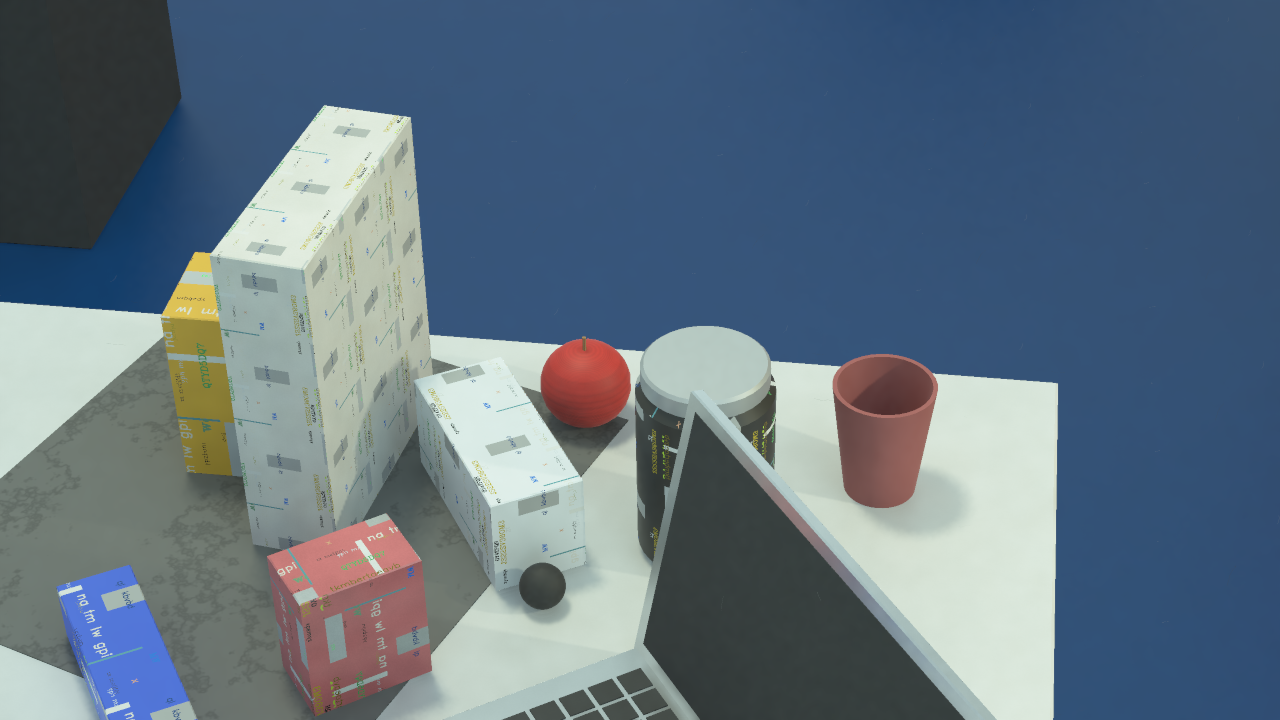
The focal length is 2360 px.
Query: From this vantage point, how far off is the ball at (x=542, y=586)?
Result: I'd estimate 1.45 m.
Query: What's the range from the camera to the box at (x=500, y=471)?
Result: About 1.46 m.
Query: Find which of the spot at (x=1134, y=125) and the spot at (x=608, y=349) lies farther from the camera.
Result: The spot at (x=1134, y=125) is further away.
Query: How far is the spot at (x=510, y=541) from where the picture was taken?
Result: Depth: 1.46 m.
